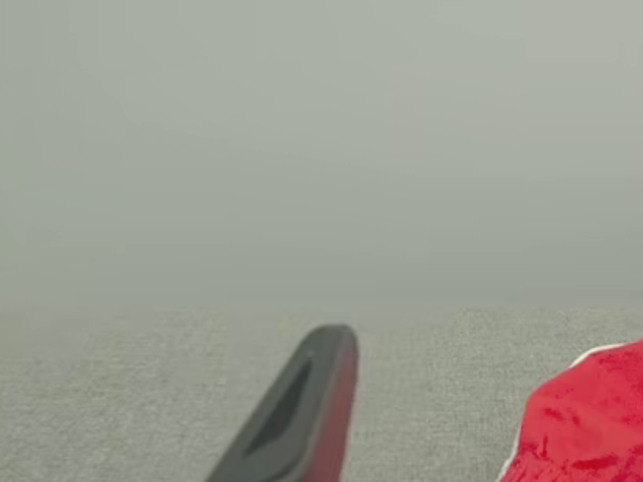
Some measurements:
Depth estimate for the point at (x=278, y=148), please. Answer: 28.0 inches
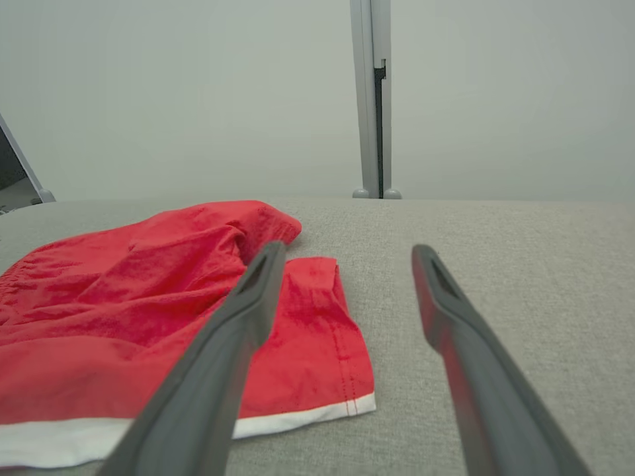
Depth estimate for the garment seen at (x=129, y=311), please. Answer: 9.3 inches
